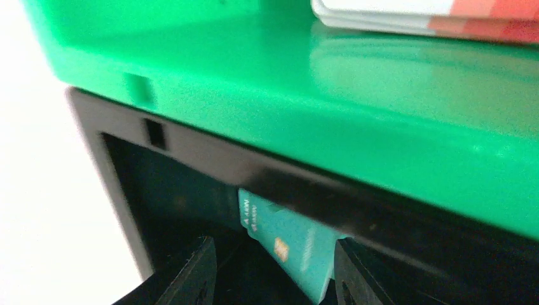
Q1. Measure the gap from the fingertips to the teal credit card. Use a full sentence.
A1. The teal credit card is located 3.7 centimetres from the end effector's fingertips.

